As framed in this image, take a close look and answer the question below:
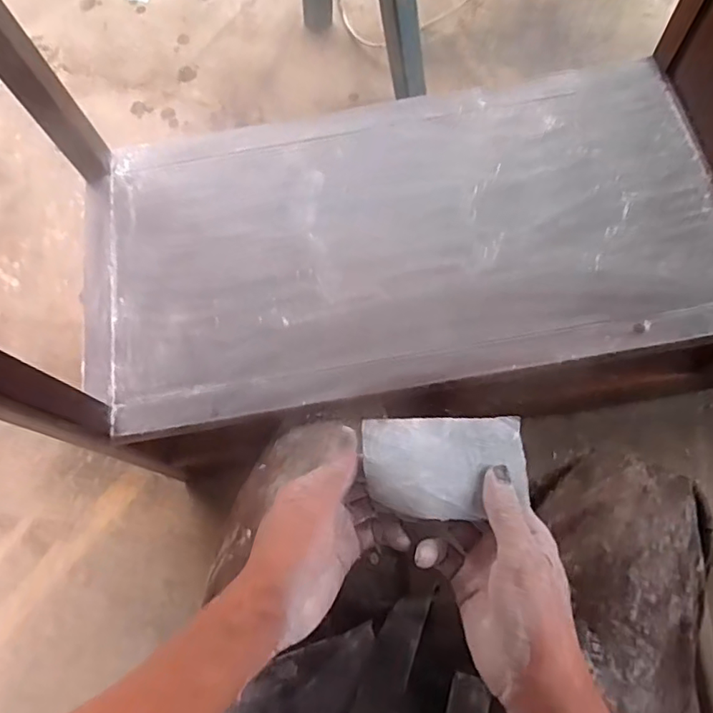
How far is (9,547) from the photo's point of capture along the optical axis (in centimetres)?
80.1

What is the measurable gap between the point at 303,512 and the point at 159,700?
0.131 m

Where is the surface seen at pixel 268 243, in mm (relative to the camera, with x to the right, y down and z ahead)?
(-95, -122, 600)

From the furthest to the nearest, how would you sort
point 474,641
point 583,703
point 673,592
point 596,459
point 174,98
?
point 174,98
point 596,459
point 673,592
point 474,641
point 583,703

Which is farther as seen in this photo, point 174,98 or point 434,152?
point 174,98

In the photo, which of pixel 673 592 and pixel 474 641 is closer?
pixel 474 641

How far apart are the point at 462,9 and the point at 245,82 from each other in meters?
0.446

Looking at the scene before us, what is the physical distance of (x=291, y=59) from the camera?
106.6cm

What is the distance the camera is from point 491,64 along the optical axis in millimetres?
1026

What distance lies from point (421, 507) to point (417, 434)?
0.049 metres

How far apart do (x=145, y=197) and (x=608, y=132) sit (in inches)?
20.80

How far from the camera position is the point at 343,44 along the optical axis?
1.068 metres

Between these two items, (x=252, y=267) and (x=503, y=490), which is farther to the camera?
(x=252, y=267)

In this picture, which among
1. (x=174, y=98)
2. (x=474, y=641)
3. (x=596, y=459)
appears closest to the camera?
(x=474, y=641)

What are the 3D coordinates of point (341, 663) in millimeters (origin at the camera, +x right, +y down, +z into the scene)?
(-11, 239, 434)

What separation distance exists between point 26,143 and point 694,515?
1.154m

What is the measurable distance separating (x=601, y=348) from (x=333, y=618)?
0.351 m

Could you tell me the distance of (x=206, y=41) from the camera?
1.089 metres

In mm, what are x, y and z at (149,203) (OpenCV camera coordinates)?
(-232, -171, 622)

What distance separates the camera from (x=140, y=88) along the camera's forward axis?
105.4 centimetres

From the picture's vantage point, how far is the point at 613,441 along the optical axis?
2.551 feet

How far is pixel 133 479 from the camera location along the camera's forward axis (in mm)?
806

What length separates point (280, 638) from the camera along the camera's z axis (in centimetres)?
35.0
